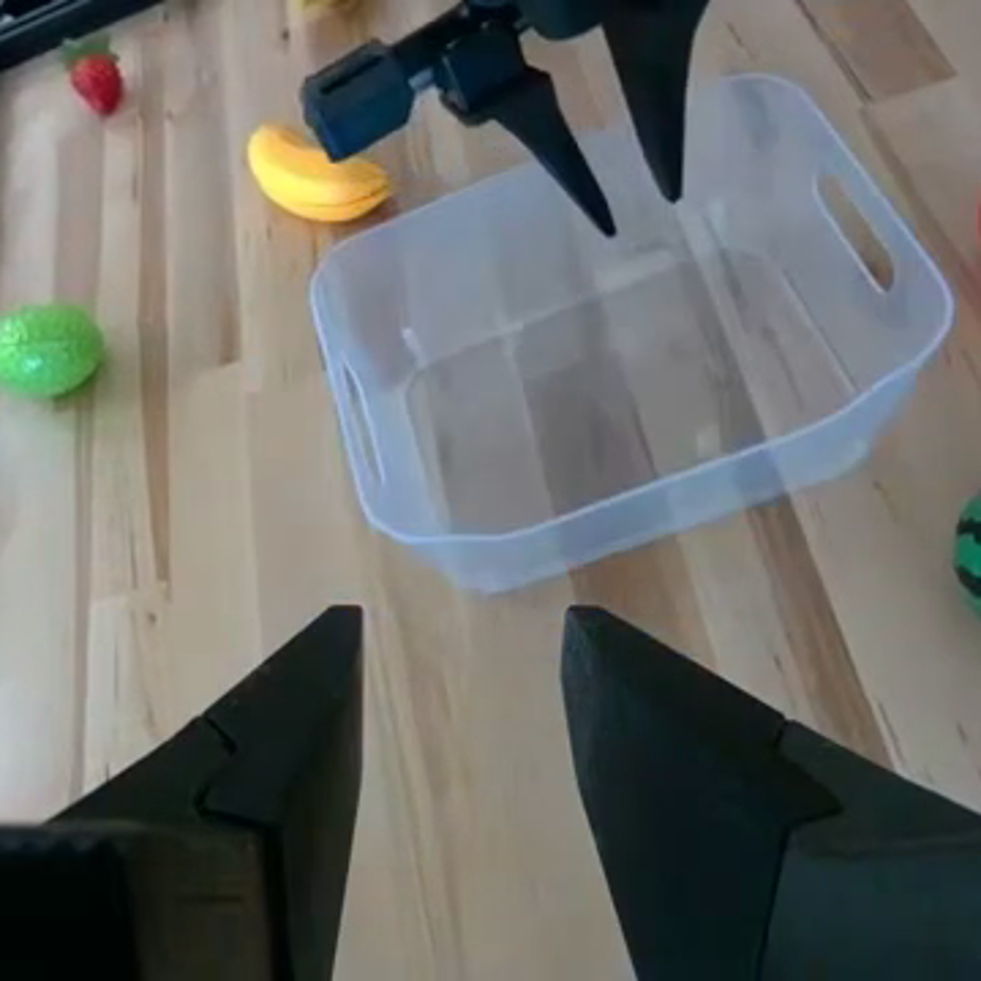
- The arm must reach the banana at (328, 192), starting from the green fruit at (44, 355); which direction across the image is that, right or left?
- right
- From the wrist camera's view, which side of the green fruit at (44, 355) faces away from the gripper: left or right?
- left
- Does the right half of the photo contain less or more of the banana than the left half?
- less
